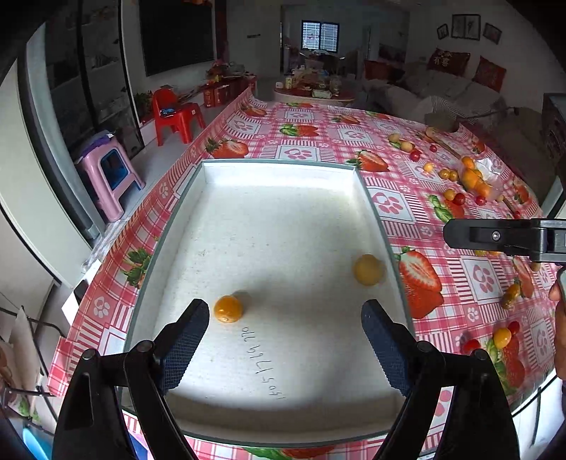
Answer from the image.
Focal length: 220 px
Query: Tell which is farther away: point (326, 347) or point (416, 246).
Result: Point (416, 246).
Query: Estimate the true distance between point (183, 128) and point (429, 338).
Result: 80.7 in.
Query: delta depth point (183, 128) vs point (429, 338)?
Result: 55.6 in.
